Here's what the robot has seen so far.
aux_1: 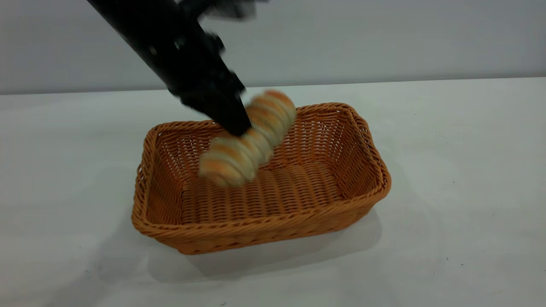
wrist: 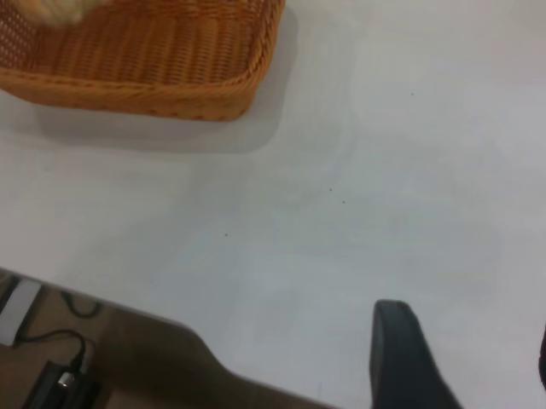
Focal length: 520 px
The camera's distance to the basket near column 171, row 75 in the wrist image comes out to twenty-one inches.
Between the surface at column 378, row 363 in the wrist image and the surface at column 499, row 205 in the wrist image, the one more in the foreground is the surface at column 378, row 363 in the wrist image.
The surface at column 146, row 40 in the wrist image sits twenty-two inches from the camera.
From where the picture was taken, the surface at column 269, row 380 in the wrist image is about sixteen inches away.
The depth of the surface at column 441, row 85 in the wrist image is twenty-one inches.
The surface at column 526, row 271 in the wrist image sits seventeen inches from the camera.
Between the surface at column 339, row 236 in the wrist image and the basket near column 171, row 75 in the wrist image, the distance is nine inches.
